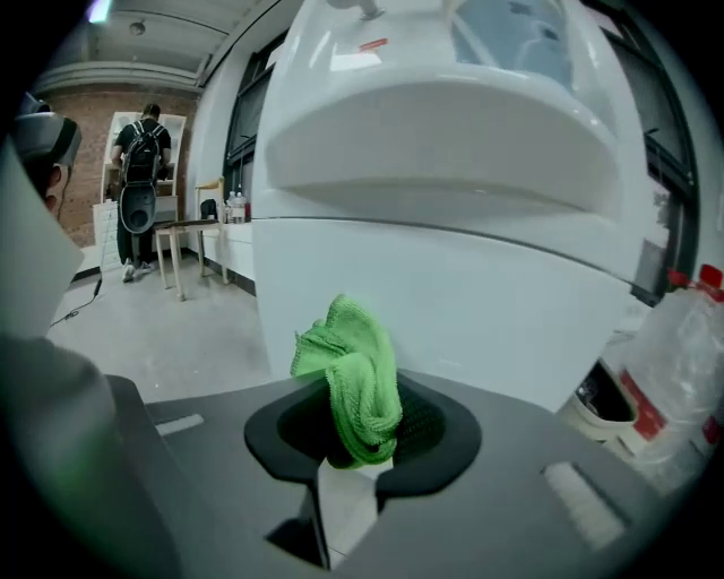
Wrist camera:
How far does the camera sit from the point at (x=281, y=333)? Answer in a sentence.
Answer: That's 16 cm.
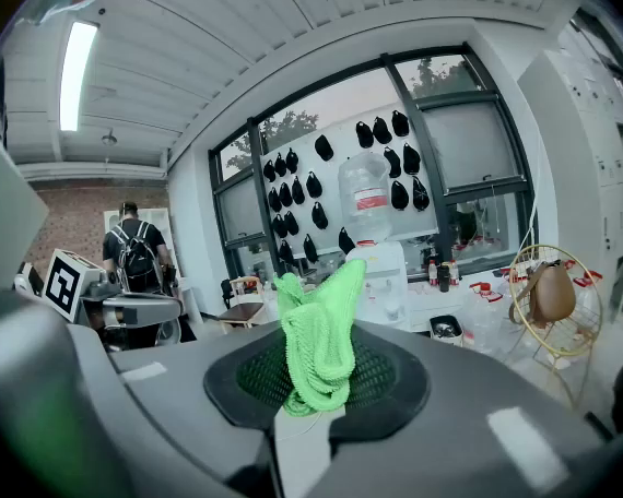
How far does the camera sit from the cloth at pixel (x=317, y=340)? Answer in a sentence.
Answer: That's 8 cm.
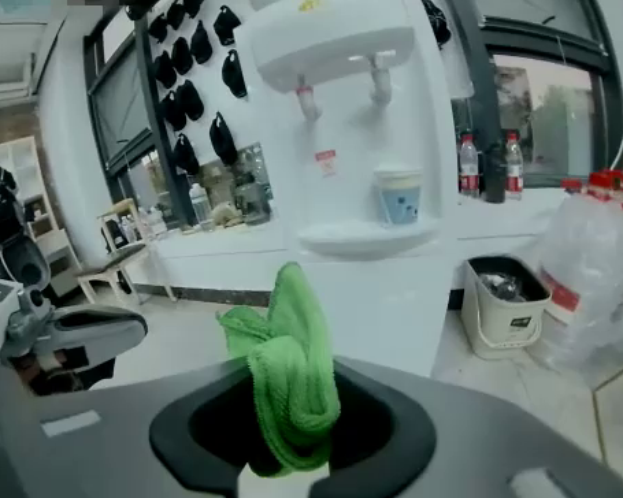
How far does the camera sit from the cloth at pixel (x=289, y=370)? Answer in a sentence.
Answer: That's 8 cm.
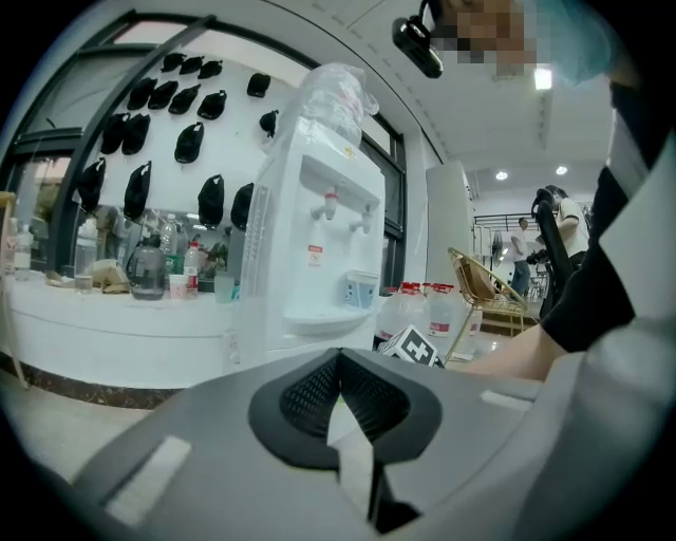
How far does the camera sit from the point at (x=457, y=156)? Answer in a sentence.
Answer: That's 208 cm.
